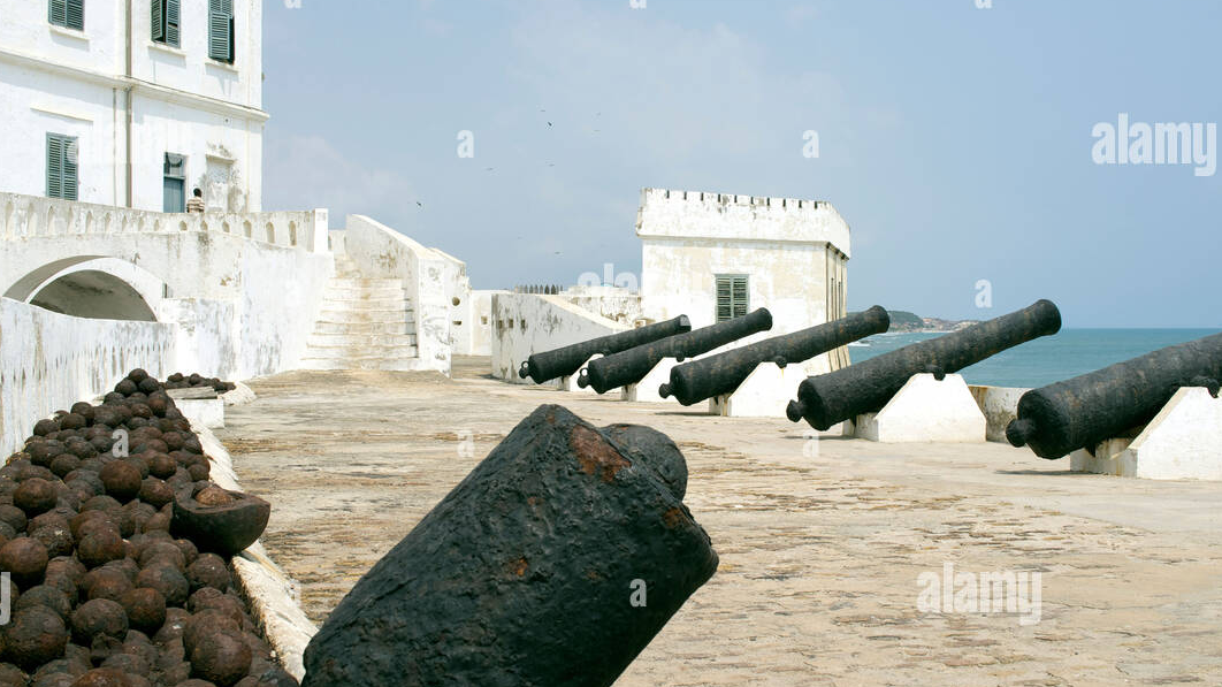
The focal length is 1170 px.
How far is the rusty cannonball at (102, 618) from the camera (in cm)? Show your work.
Edge pixels: (70, 622), (129, 622)
Physical span ~ 17.2 cm
Apparent span = 129 - 70 = 59 px
Depth = focal length * physical span / apparent span = 1170 * 17.2 / 59 = 341.1 cm
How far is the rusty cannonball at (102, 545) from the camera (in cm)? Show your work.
Edge pixels: (77, 544), (128, 544)
Physical span ~ 17.3 cm
Apparent span = 128 - 77 = 51 px
Depth = focal length * physical span / apparent span = 1170 * 17.3 / 51 = 396.9 cm
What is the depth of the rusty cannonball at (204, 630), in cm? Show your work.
Edge pixels: (182, 643), (234, 619)
Physical span ~ 16.3 cm
Apparent span = sqrt((234 - 182)**2 + (643 - 619)**2) = 57 px
Depth = focal length * physical span / apparent span = 1170 * 16.3 / 57 = 334.6 cm
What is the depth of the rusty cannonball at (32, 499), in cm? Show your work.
Edge pixels: (12, 497), (57, 497)
Physical span ~ 16.9 cm
Apparent span = 57 - 12 = 45 px
Depth = focal length * physical span / apparent span = 1170 * 16.9 / 45 = 439.4 cm
